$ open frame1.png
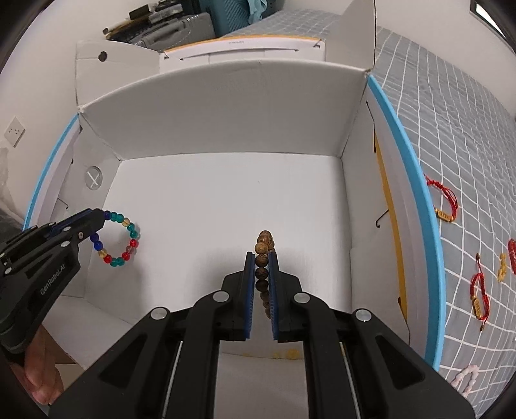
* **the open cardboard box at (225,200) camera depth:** 213 mm
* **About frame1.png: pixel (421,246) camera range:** 73 mm
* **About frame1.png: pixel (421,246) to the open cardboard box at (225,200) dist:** 185 mm
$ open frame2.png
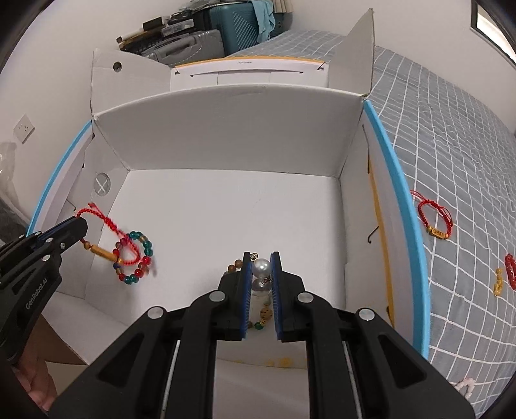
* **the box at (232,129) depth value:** 201 mm
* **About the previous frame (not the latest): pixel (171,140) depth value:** 221 mm
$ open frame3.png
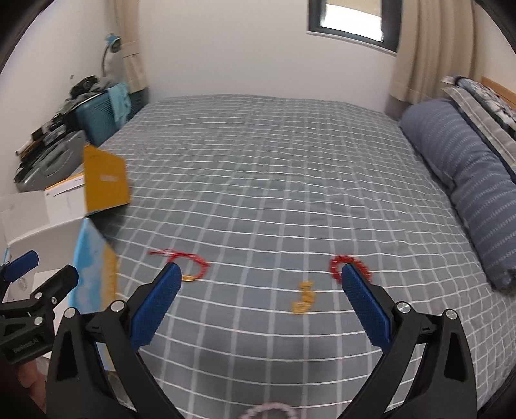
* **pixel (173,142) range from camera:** 692 mm
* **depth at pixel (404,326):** 53 mm
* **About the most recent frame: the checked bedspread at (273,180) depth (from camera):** 517 mm
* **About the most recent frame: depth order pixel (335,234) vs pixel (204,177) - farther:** pixel (204,177)
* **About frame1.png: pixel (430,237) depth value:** 68 mm
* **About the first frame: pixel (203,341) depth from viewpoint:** 53 mm
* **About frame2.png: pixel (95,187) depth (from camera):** 207 mm
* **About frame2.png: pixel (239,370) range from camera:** 141 mm
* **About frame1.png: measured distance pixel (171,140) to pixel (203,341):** 234 mm
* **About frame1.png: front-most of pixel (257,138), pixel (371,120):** pixel (371,120)
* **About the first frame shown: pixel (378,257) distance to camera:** 122 mm
